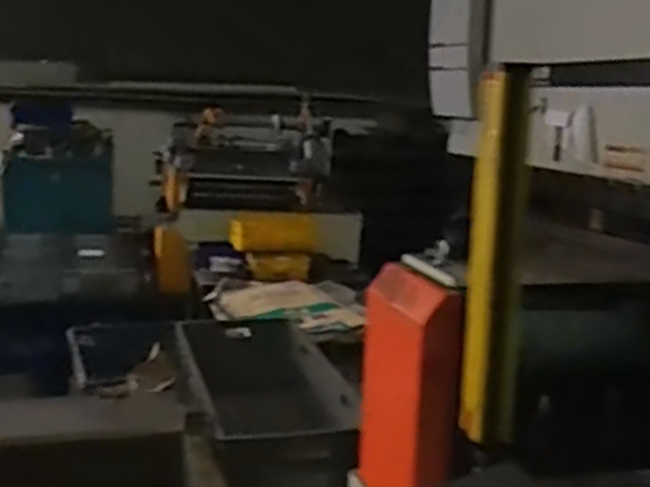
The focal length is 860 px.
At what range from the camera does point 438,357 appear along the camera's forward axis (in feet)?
4.537

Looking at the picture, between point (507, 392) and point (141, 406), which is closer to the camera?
point (507, 392)

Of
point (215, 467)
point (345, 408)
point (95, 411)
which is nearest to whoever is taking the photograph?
point (215, 467)

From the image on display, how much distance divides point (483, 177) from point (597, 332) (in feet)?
1.629

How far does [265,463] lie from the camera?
203.5cm

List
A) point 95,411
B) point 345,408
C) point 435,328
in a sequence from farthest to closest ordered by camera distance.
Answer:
point 95,411 > point 345,408 > point 435,328

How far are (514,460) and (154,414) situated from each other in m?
1.607

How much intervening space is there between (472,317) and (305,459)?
990 mm

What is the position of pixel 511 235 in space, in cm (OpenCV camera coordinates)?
(24.2, -1.0, 112.5)

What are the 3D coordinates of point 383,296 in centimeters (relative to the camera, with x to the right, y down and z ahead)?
(10.5, 9.4, 153.4)

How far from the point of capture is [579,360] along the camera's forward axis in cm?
148.5

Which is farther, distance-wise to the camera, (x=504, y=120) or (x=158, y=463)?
(x=158, y=463)

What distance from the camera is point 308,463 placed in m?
2.036

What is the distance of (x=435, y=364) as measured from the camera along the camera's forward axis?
138.5cm

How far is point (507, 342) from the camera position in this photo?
116.4 centimetres

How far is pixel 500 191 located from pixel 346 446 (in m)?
1.078

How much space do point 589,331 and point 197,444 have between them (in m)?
0.846

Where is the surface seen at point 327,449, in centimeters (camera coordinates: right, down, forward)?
(0.7, 48.7, 202.8)

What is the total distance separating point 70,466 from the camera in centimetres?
176.3

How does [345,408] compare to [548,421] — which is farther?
[345,408]

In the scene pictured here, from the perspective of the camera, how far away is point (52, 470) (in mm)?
1747

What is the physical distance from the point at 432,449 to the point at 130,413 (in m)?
1.637

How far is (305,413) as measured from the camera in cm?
232.4
